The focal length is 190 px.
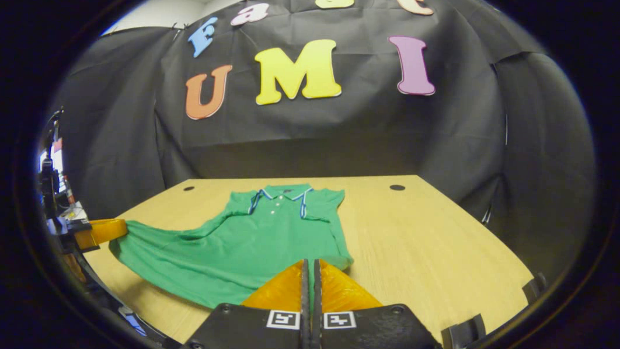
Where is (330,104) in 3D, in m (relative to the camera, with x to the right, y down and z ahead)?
(0.076, -0.297, 0.649)

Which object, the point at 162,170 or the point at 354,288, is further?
the point at 162,170

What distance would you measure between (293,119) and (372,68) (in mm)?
385

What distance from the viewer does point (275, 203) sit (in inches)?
20.96

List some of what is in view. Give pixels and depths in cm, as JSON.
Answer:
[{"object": "shirt", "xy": [243, 245], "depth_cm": 34.6}, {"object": "collar", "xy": [285, 191], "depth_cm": 62.5}]

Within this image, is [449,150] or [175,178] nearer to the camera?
[449,150]

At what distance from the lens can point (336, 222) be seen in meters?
0.408

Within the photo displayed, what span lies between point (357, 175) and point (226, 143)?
1.912 feet

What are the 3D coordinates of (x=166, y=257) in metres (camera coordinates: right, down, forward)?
(-0.291, 0.184, 0.255)

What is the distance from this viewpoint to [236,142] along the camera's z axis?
0.744 m

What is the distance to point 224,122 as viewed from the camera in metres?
0.741

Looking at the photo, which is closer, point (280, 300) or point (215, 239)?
point (280, 300)

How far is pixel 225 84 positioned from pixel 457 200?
118.0 centimetres

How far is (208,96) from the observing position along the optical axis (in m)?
0.742

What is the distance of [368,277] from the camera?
0.251 meters

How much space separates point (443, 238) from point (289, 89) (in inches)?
29.22

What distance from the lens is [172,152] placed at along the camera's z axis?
33.52 inches

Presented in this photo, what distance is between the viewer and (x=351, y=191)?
599 mm
